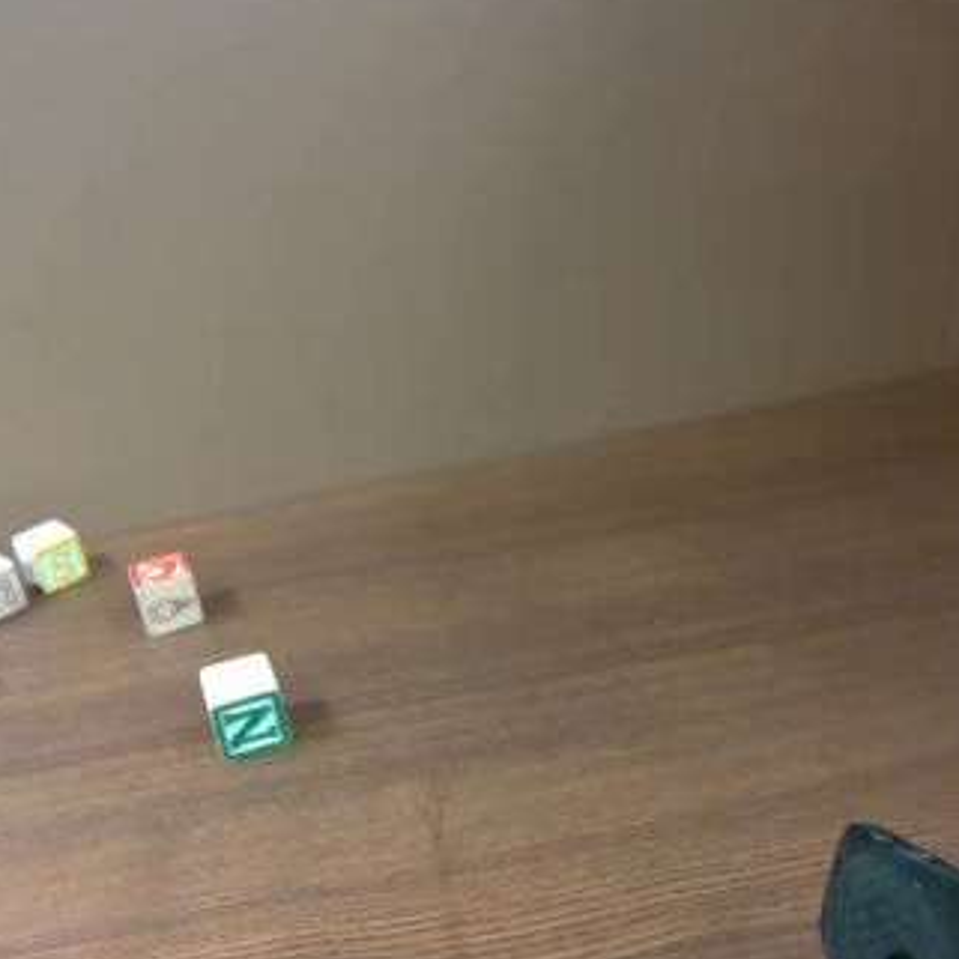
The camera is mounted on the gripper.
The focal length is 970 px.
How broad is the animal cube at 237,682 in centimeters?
~3.1 centimetres

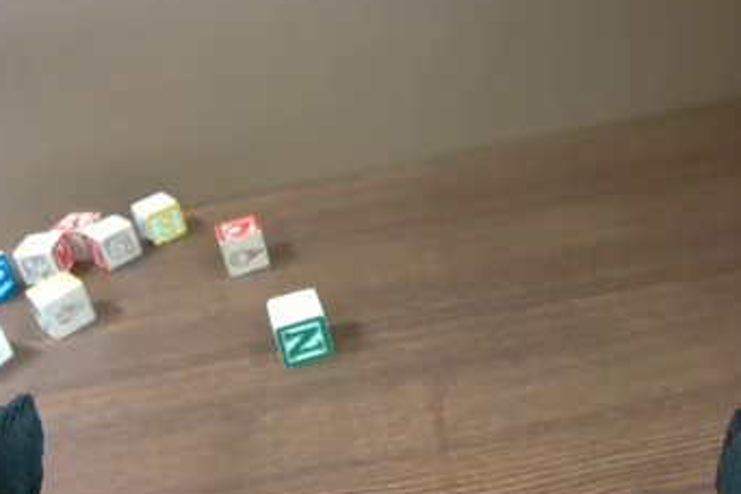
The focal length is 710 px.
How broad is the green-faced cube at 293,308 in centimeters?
~3.0 centimetres

